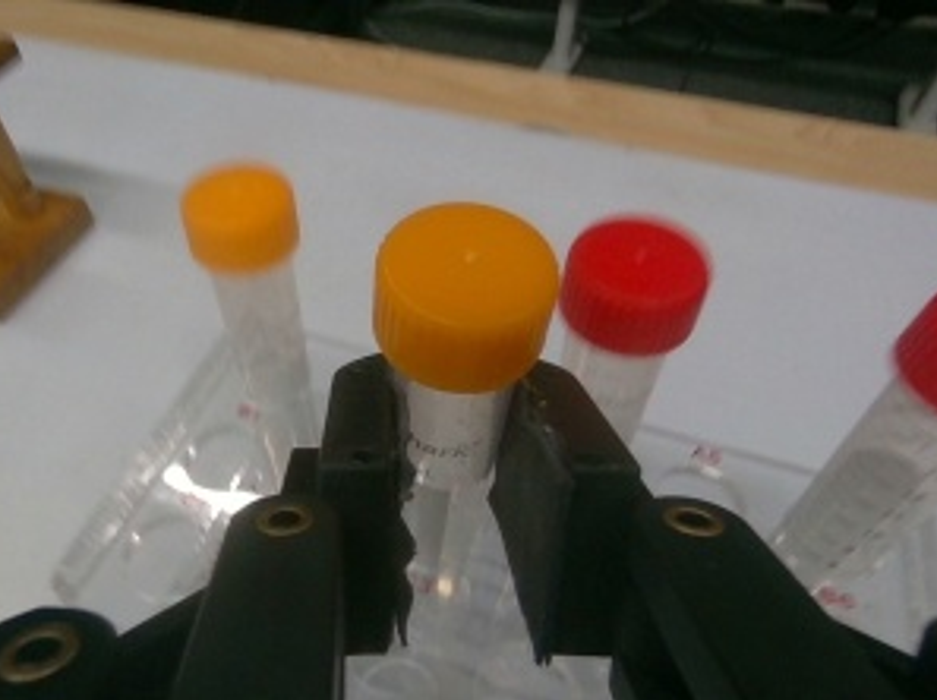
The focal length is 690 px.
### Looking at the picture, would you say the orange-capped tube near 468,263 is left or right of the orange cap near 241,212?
right

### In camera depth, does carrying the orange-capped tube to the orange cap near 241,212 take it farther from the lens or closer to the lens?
farther

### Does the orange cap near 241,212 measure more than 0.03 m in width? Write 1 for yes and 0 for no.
0

